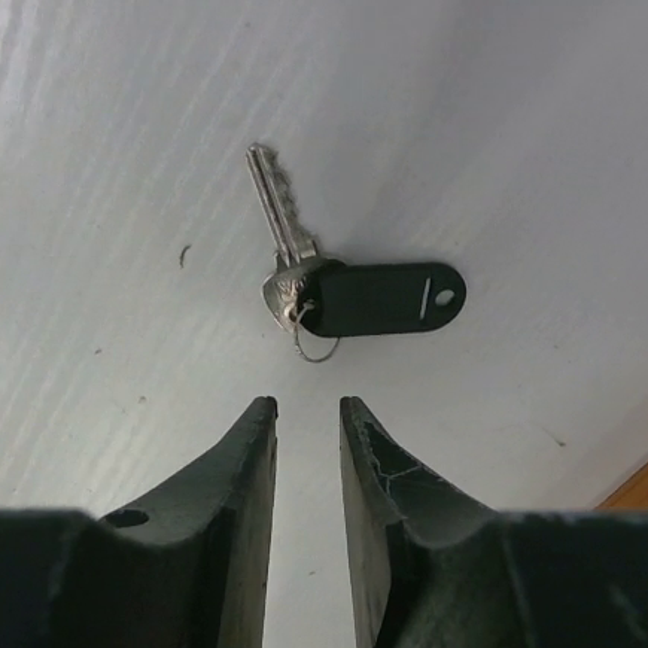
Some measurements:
Question: Is the gripper's aim within 0.01 m of the dark key? (yes/no)
Answer: no

Question: If the gripper moves 0.07 m straight forward, do its fingertips overshoot the position level with the dark key? (yes/no)
Answer: yes

